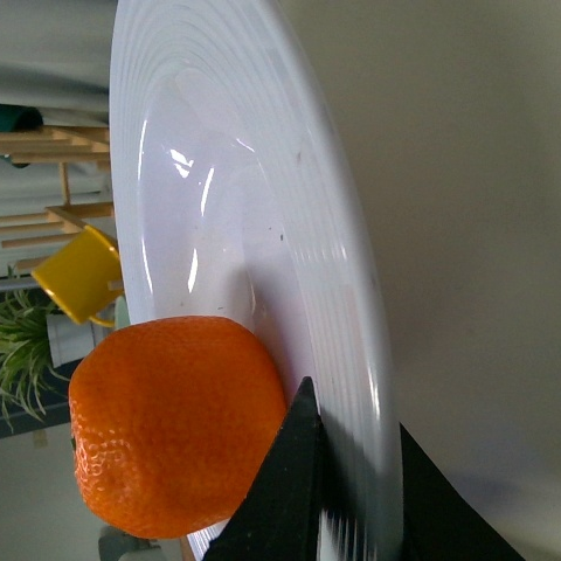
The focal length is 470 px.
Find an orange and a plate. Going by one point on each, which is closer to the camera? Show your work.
Orange: at (178, 402), depth ≈ 12.8 cm
Plate: at (240, 221), depth ≈ 16.7 cm
Comparison: 12.8 < 16.7
Closer to the camera: orange
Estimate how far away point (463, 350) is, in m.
0.113
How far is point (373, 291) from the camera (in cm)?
6.2
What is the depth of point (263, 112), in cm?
7.7
